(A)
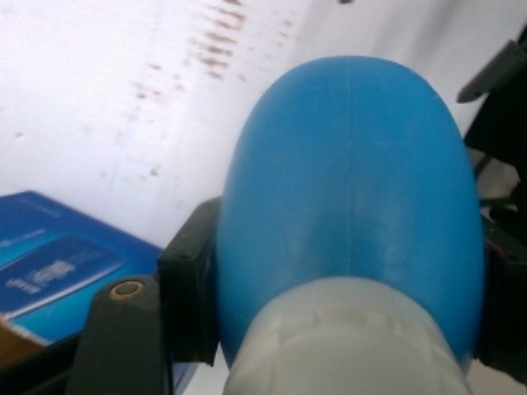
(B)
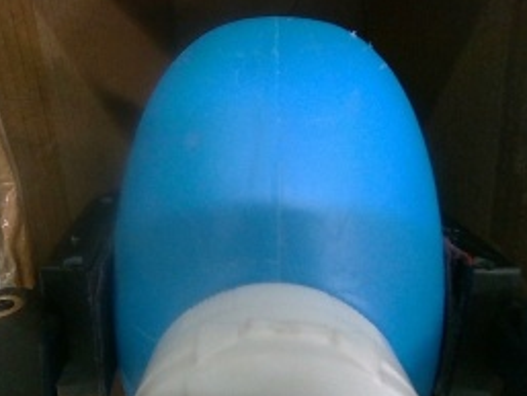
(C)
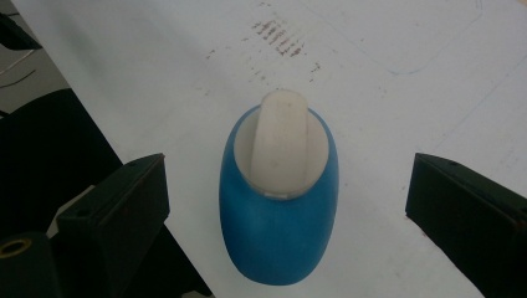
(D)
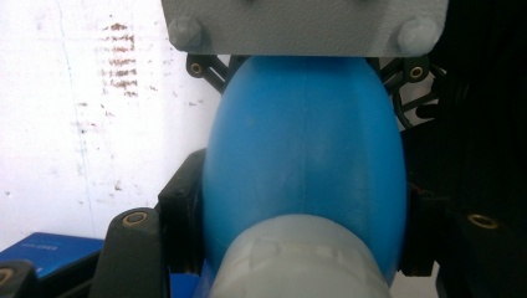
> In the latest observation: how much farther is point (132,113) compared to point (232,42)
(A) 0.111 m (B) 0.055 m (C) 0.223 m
(C)
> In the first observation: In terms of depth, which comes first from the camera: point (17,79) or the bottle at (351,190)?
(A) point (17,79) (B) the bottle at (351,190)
(B)
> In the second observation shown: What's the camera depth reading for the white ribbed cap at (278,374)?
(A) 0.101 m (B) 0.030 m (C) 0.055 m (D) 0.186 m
(C)
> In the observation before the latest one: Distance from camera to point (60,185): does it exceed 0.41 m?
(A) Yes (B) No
(A)
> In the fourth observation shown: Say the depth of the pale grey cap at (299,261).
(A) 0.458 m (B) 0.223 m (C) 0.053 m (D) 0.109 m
(C)
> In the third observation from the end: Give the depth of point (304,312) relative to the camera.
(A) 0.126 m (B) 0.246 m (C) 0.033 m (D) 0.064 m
(D)
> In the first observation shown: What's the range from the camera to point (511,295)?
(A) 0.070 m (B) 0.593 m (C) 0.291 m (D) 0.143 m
(A)
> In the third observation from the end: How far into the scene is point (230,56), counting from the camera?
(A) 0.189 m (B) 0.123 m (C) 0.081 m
(C)
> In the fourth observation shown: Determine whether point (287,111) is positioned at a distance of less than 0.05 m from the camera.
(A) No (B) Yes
(A)
